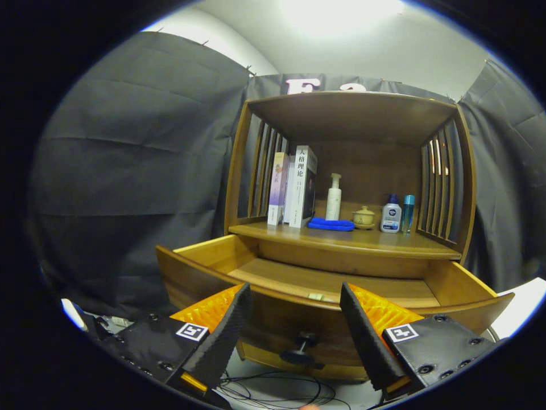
The distance from the camera to the spot at pixel [273, 211] is 0.538 m.
Comparing how far the spot at pixel [350, 317] and the spot at pixel [170, 212] are from the camera, the farther is the spot at pixel [170, 212].
Between the spot at pixel [390, 128] and the spot at pixel [315, 200], the greater distance from the camera belongs to the spot at pixel [315, 200].
Looking through the camera, the spot at pixel [431, 128] is about 0.349 m away.
